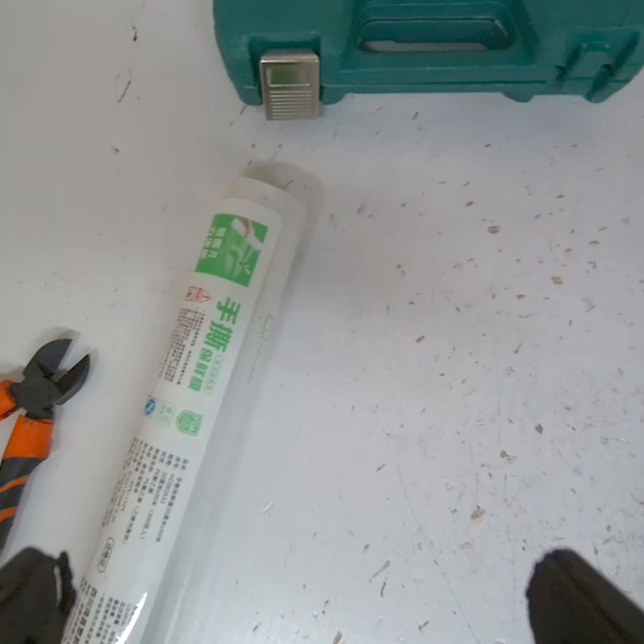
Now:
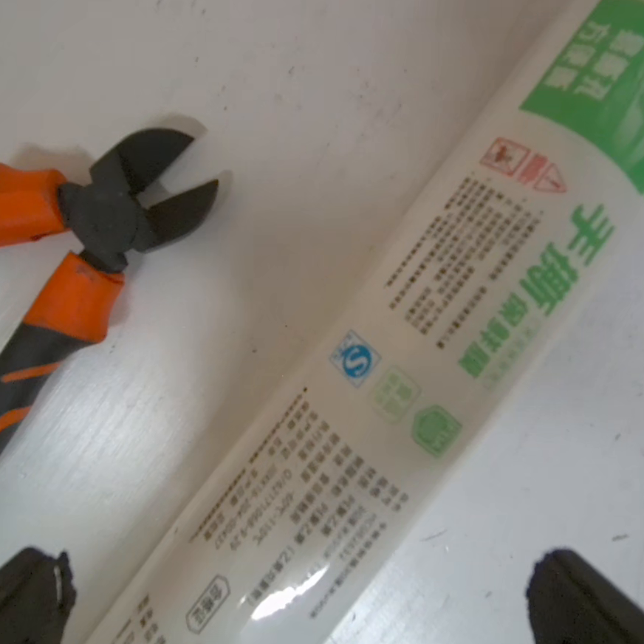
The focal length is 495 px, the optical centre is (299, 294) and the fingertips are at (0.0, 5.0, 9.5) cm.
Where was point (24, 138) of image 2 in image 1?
out of view
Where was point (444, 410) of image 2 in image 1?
[189, 411]
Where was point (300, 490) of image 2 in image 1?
[136, 476]
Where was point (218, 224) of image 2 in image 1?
[95, 376]
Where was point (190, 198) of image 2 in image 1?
[76, 368]
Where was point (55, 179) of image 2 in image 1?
[7, 384]
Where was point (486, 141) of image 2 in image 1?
[185, 290]
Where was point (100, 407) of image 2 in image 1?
[56, 499]
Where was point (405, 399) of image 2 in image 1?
[170, 413]
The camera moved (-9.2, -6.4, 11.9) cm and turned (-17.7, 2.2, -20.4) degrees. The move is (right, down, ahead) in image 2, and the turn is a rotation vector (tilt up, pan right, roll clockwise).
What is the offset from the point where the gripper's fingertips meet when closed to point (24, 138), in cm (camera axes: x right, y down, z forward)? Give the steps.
Same point in image 1: out of view, so can't triangulate
Depth ~ 14.1 cm
Right of the camera ~ -7.9 cm
Down from the camera ~ -4.2 cm
From the fingertips = (right, down, depth) - fingertips = (-7.9, -4.2, 14.1) - (0.0, 5.0, 9.5) = (-7.9, -9.2, 4.6) cm
Between the fingers? no
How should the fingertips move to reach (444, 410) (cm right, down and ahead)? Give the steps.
Same point in image 1: (189, 411)
Lens distortion: small
Without the rotation = (189, 411) rotated by (17.7, -2.2, 20.4) degrees = (164, 211)
Parallax in x = 164 - 444 = -280 px
Pixels from centre = 164 - 299 = -135 px
Depth = (focal length * move right - pixels from centre * move ahead) / parallax = (495 * (-9.2) - (-135) * 11.9) / (-280) = (-4554 - (-1606.5)) / (-280) = -2947.5 / (-280) = 10.5 cm
Right of the camera ~ 3.1 cm
Down from the camera ~ 2.3 cm
From the fingertips = (right, down, depth) - fingertips = (3.1, 2.3, 10.5) - (0.0, 5.0, 9.5) = (3.1, -2.7, 1.0) cm
Between the fingers? no
